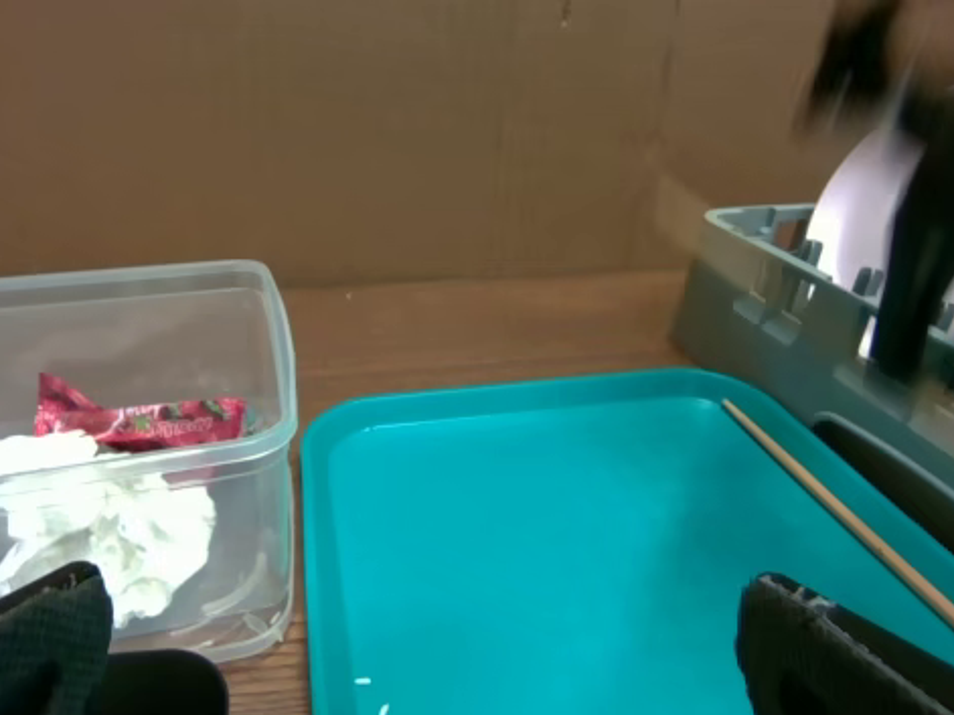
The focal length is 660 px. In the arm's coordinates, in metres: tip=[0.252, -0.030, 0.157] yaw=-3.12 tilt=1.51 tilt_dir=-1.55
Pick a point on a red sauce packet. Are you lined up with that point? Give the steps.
Red sauce packet: pixel (134, 428)
Spot straight below the gripper: below the picture
Offset right in the picture: about -0.148 m
Offset up in the picture: about 0.215 m
Picture right, in the arm's axes = (cos(yaw), sin(yaw)) = (cos(-3.12), sin(-3.12)) = (-1.000, -0.022)
Picture up, in the arm's axes = (-sin(yaw), cos(yaw)) = (0.022, -1.000)
Move = offset right * picture right + offset up * picture up = -0.148 * (-1.000, -0.022) + 0.215 * (0.022, -1.000) = (0.153, -0.212) m
Target = tip + move = (0.252, -0.030) + (0.153, -0.212) = (0.405, -0.242) m
Length of the move = sqrt(0.153^2 + (-0.212)^2) = 0.261 m
Lined up (within 0.02 m)? 0.261 >= 0.02, so no
